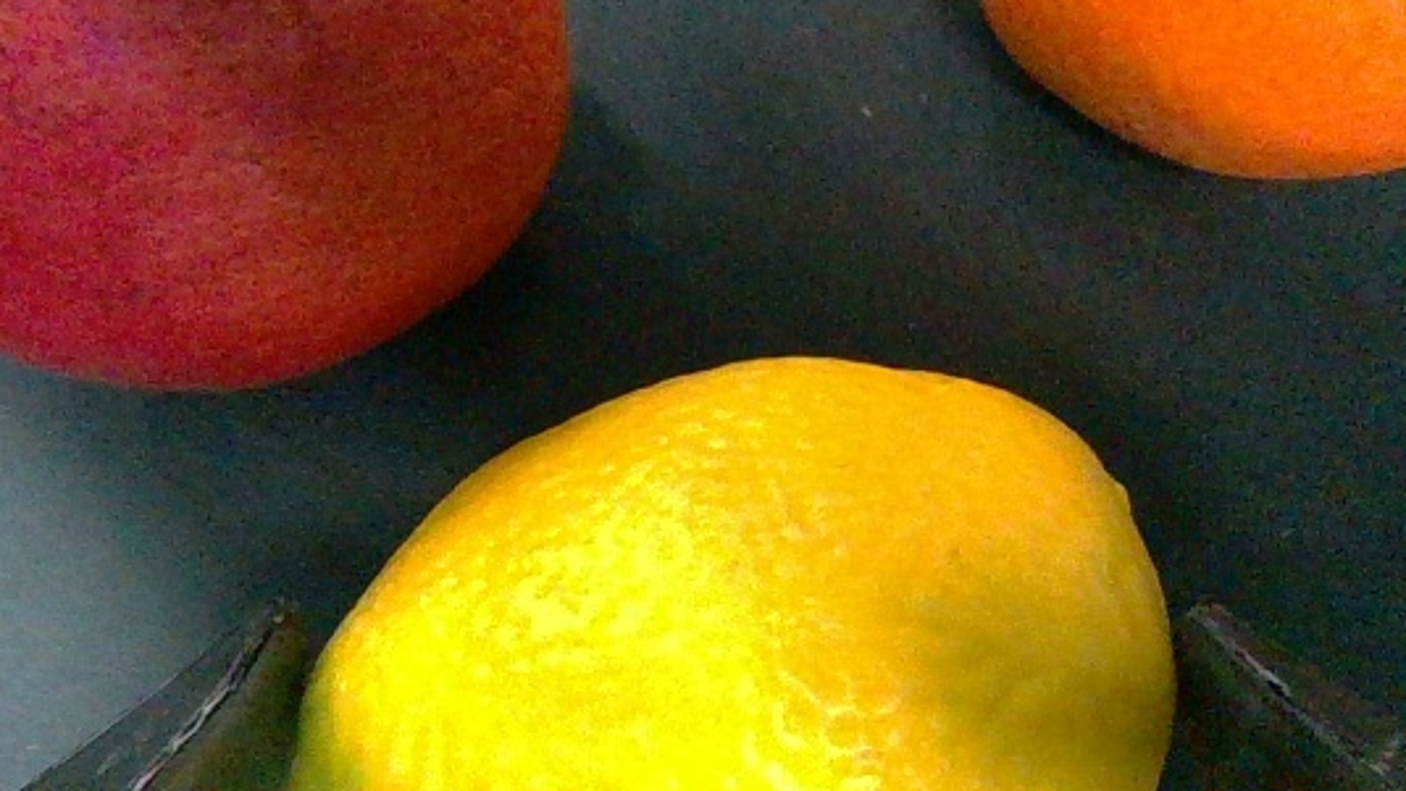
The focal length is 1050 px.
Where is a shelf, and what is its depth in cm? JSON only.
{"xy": [858, 216], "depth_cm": 15.0}
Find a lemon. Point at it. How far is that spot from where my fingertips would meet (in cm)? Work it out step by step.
Where the fingertips would meet: pixel (729, 647), depth ~ 10.0 cm
Lemon: pixel (739, 689), depth ~ 7.9 cm
Forward = object depth - fingertip depth = 7.9 - 10.0 = -2.1 cm
Right of the fingertips ~ -0.1 cm
Down from the fingertips ~ -0.2 cm
Distance = sqrt(forward**2 + right**2 + down**2) = sqrt((-2.1)**2 + (-0.1)**2 + (-0.2)**2) = 2.1 cm
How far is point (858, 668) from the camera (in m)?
0.08
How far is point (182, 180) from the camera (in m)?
0.08
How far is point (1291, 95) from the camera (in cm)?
10.5
